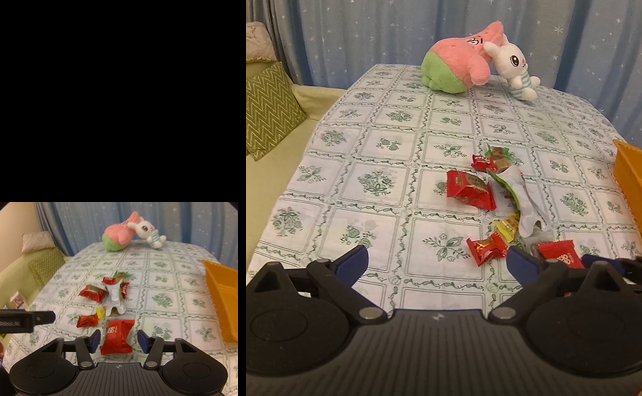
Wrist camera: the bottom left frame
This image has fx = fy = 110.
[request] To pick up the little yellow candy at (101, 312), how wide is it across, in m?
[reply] 0.021
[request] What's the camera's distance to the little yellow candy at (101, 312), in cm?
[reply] 23.5
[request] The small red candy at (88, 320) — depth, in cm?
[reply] 22.2
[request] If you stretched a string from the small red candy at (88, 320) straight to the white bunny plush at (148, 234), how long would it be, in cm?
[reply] 44.9
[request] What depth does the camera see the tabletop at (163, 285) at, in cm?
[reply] 28.2
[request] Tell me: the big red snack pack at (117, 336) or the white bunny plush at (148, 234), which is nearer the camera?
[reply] big red snack pack
